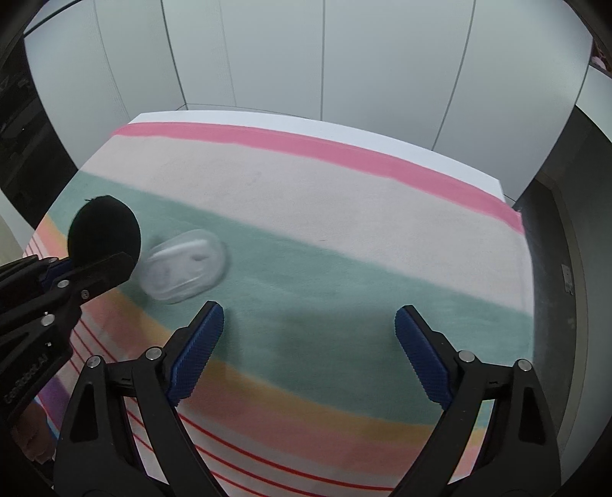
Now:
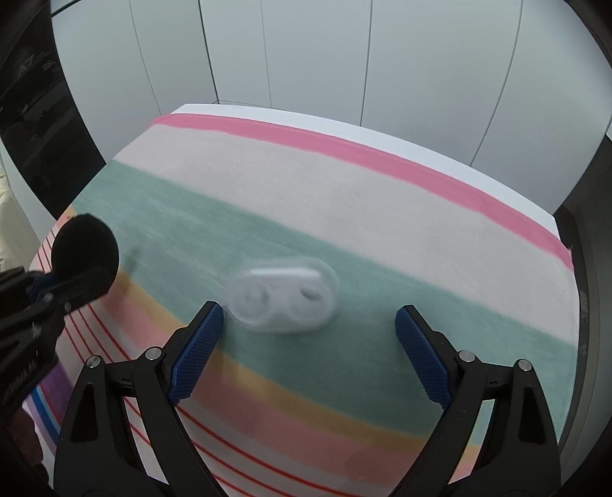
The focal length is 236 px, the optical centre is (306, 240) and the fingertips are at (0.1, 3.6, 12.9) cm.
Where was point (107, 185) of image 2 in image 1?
[78, 194]
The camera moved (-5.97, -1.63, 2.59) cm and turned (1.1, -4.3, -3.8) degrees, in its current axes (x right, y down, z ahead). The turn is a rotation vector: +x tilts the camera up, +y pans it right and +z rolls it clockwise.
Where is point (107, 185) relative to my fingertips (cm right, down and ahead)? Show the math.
In image 1: (78, 194)
Lens distortion: too large to triangulate
Depth by eye ≈ 18.4 cm
Right of the camera ≈ -21.8 cm
Down from the camera ≈ -6.1 cm
Offset = (right, down, depth) − fingertips = (-21.8, -6.1, 18.4) − (0.1, 3.6, 12.9) = (-21.9, -9.7, 5.5) cm
Is that point where the fingertips would close? no
